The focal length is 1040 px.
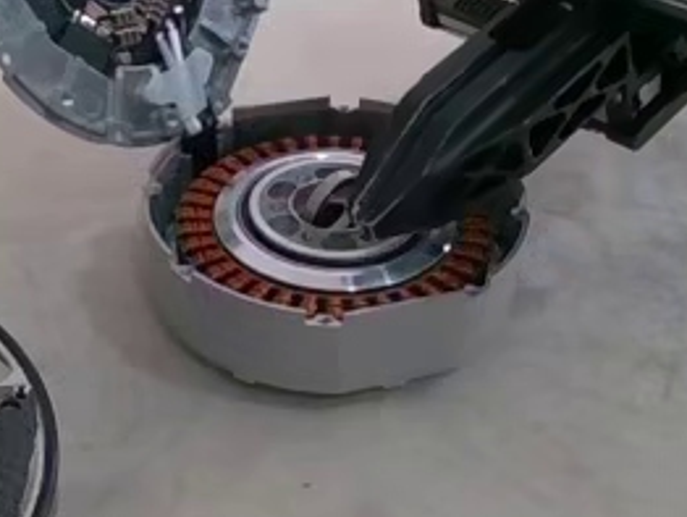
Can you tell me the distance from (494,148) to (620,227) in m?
0.083

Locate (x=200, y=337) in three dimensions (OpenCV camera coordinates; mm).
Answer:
(-33, 18, 234)

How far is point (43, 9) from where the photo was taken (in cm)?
24.2

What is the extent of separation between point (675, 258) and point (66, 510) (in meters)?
0.178

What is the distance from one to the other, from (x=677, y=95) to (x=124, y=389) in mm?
153

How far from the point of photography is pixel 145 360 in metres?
0.243

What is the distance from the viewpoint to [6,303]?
255 mm

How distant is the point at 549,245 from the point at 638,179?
49 mm

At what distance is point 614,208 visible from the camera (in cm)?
30.5

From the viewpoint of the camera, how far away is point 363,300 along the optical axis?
230mm

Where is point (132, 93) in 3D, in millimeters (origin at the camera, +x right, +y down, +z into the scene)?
(-53, -41, 255)

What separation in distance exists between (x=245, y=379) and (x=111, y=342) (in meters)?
0.037

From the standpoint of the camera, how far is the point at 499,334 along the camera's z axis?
25.3 centimetres

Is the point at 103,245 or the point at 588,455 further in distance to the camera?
the point at 103,245

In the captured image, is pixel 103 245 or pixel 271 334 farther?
pixel 103 245

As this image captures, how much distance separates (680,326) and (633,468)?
5.3 centimetres

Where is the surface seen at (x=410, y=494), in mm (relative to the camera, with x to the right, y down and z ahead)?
(14, 51, 217)

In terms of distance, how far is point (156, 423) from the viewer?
0.227 meters

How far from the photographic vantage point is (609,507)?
8.58 inches

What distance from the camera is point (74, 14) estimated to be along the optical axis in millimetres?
248
